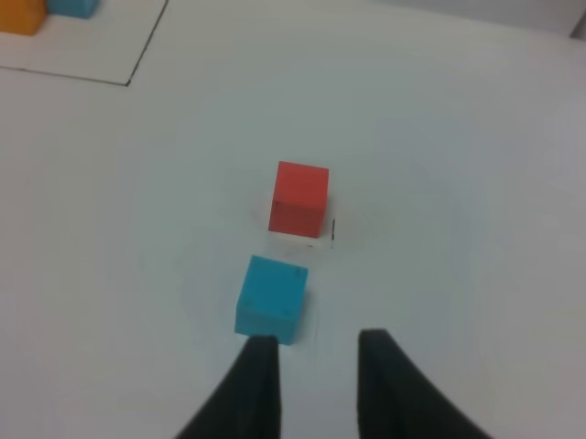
Seen from the camera, the red block at (299, 198) lies at a depth of 16 inches.
The distance between the lens and the blue block at (272, 298) is 14 inches.
Going straight from the red block at (299, 198) to the blue block at (272, 298) covers 3 inches.
